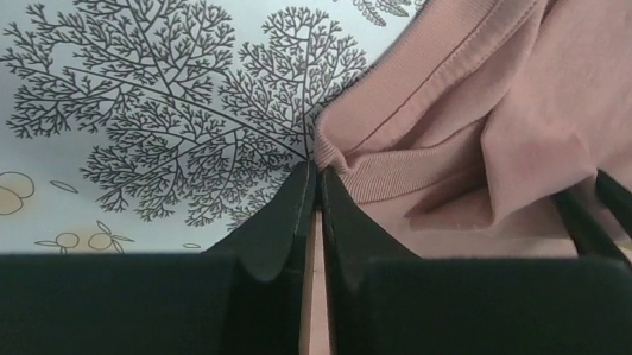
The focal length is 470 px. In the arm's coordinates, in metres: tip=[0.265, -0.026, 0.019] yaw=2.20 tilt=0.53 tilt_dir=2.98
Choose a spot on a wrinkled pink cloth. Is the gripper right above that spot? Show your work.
Wrinkled pink cloth: at (551, 62)
Spot straight below the gripper: (309, 166)
Gap right in the image ~ 0.093 m
Gap up in the image ~ 0.025 m
Image right, in the arm's axes = (cos(yaw), sin(yaw)) = (cos(2.20), sin(2.20)) = (-0.589, 0.808)
Image up, in the arm's axes = (-sin(yaw), cos(yaw)) = (-0.808, -0.589)
Move = gap right * image right + gap up * image up = 0.093 * (-0.589, 0.808) + 0.025 * (-0.808, -0.589) = (-0.075, 0.060) m
New position = tip + move = (0.265, -0.026) + (-0.075, 0.060) = (0.190, 0.034) m
Length of the move = sqrt((-0.075)**2 + 0.060**2) = 0.096 m
Lined up (within 0.02 m)? 0.096 >= 0.02, so no
